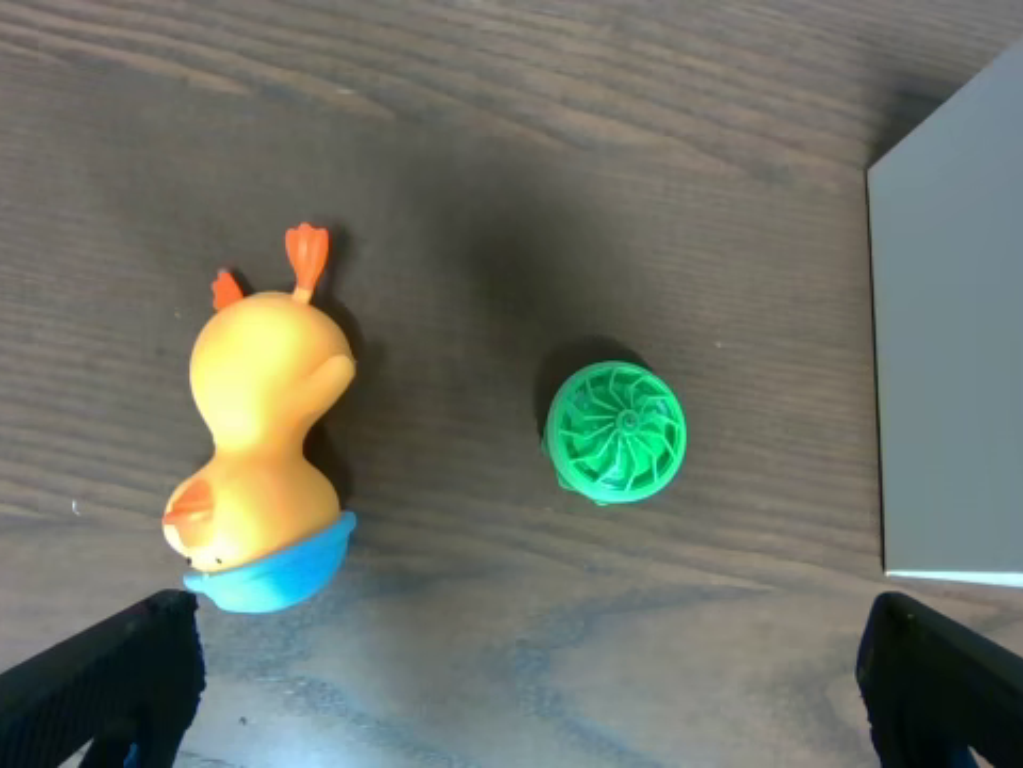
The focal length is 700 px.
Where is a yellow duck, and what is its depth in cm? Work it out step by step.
Position in the image: (256, 525)
Opposite edges: (256, 611), (260, 293)
Size in the image = √((260 - 256)² + (611 - 293)²) = 318 px
Real size ≈ 10.1 cm
Distance = focal length · real size / size in the image = 700 · 10.1 / 318 = 22.2 cm
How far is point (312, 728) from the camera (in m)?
0.236
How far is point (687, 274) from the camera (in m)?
0.299
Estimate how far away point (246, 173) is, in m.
0.280
